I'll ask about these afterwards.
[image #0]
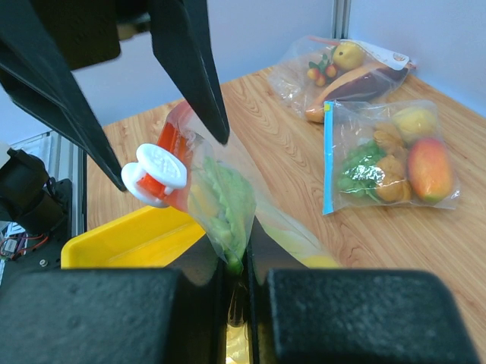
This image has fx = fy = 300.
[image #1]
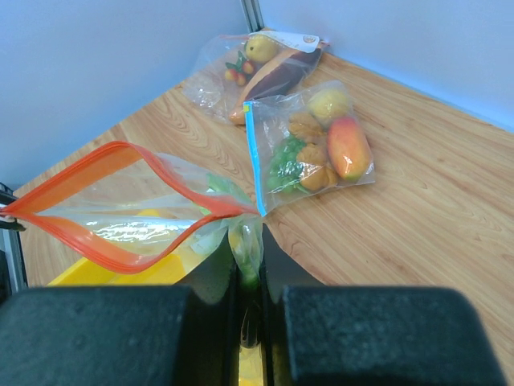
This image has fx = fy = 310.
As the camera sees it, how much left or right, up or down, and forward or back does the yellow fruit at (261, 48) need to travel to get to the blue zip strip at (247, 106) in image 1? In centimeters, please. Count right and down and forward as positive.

-2.7, 13.6, -7.2

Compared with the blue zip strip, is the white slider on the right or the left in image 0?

left

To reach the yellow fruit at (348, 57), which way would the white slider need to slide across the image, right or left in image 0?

right

